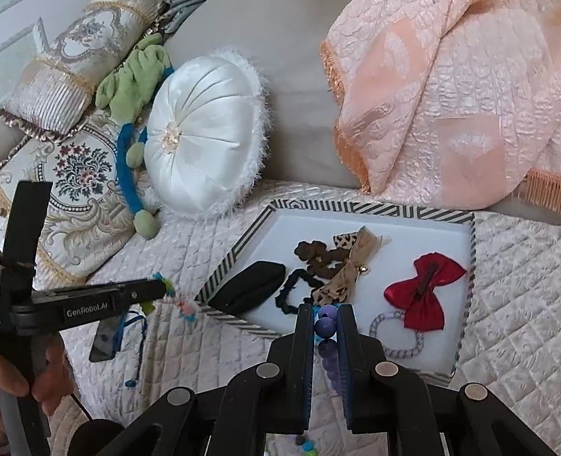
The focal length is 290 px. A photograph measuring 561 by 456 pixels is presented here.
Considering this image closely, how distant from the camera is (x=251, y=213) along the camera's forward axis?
573 mm

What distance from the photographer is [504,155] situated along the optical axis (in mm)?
284

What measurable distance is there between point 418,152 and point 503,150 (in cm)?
14.0

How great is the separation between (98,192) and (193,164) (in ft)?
1.050

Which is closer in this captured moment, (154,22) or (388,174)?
(388,174)

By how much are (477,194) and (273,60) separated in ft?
1.475

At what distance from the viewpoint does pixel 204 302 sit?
0.389 meters

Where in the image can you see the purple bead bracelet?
[327,331]

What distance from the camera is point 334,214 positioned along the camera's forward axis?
0.451 m

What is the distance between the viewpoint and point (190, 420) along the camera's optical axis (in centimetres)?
5.5

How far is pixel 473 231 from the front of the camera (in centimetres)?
30.3

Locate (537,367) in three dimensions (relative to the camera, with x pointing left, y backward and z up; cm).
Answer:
(-24.9, -17.4, -13.8)

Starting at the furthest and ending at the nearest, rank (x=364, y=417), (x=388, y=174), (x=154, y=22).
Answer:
(x=154, y=22), (x=388, y=174), (x=364, y=417)

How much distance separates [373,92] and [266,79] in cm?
24.6

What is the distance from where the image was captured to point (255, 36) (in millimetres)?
518

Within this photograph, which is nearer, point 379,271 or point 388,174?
point 379,271

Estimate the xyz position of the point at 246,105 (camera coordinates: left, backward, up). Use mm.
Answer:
(69, -514, 232)

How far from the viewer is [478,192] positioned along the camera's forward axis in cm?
34.1
